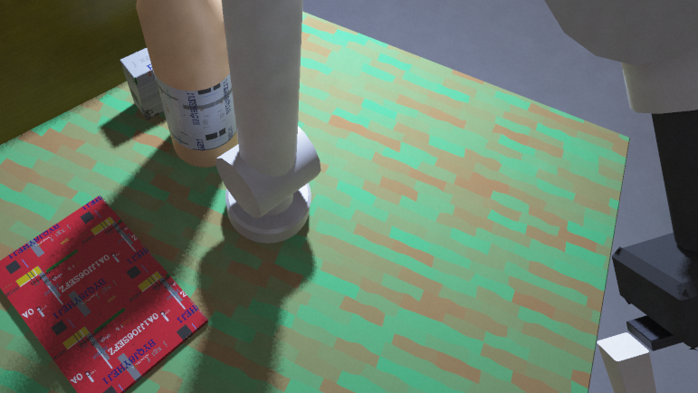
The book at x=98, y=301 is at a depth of 595 millimeters.
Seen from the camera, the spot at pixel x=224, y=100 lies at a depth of 608 millimeters.
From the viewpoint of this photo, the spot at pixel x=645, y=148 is 2021 millimeters away.
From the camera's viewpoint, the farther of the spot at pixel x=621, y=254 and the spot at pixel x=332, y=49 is the spot at pixel x=332, y=49.
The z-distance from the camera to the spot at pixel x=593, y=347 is 657 millimeters.
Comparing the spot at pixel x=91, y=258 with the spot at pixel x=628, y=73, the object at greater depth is the spot at pixel x=91, y=258.
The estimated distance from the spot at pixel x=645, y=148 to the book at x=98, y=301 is 1991 millimeters.
